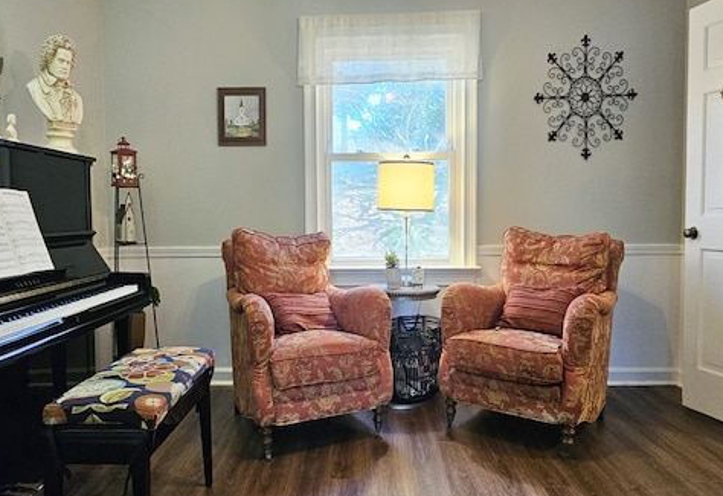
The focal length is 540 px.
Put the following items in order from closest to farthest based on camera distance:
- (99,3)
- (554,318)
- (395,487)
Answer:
(395,487), (554,318), (99,3)

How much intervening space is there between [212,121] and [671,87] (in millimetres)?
2810

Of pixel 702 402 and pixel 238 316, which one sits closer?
pixel 238 316

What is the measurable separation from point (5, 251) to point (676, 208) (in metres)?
3.54

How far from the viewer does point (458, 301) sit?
2757mm

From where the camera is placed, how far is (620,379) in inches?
137

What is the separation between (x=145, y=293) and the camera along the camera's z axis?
7.68 feet

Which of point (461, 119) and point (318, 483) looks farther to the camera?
point (461, 119)

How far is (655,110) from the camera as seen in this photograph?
11.2 ft

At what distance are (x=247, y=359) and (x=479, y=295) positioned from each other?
1231mm

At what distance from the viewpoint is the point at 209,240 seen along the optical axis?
338cm

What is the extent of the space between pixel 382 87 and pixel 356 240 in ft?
3.14

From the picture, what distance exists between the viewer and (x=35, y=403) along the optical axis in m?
1.98

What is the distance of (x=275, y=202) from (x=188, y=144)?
0.66 meters

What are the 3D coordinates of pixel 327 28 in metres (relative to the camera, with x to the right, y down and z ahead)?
(-0.21, -1.33, 3.27)

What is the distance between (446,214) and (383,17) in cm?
125

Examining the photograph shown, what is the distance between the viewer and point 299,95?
3331mm

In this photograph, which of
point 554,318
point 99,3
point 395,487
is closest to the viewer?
point 395,487

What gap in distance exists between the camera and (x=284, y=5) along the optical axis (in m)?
3.30

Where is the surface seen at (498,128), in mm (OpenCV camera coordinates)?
(830, -730, 3379)

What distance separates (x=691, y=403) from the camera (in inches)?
119

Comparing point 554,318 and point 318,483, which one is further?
point 554,318

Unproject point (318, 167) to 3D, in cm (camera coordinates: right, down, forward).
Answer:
(-27, -50, 335)
